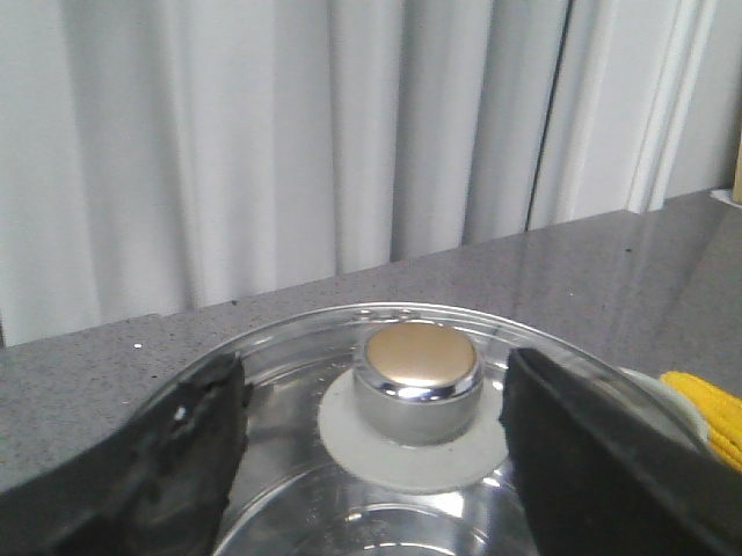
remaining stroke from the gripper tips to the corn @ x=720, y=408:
241 mm
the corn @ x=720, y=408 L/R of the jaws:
Right
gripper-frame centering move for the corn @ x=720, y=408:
248 mm right / 171 mm down
